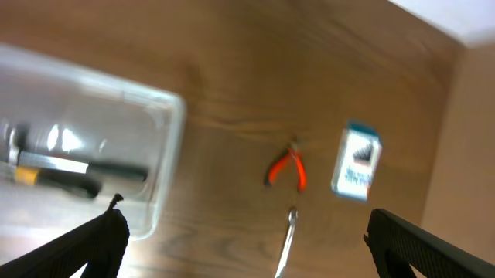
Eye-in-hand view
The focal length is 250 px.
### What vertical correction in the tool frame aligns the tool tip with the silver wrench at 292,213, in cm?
down 26.1

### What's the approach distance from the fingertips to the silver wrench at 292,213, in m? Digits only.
0.307

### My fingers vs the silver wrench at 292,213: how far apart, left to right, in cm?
right 8.9

